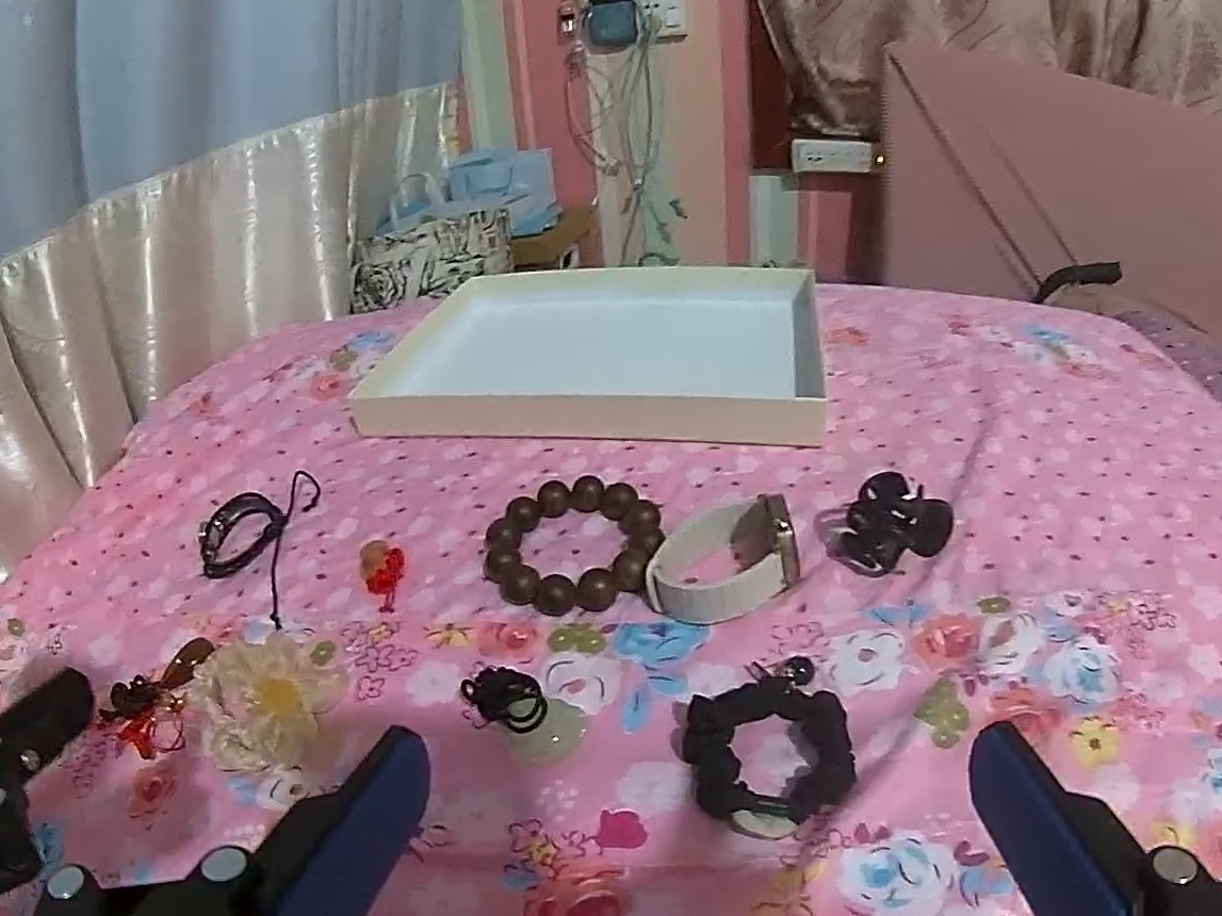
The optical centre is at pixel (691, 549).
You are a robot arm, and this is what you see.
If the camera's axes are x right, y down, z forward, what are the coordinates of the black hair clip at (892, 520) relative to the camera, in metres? (0.094, -0.007, 0.305)
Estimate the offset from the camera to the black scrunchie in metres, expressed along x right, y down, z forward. (0.007, 0.069, 0.243)
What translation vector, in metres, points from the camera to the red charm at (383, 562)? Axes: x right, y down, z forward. (-0.170, 0.016, 0.328)
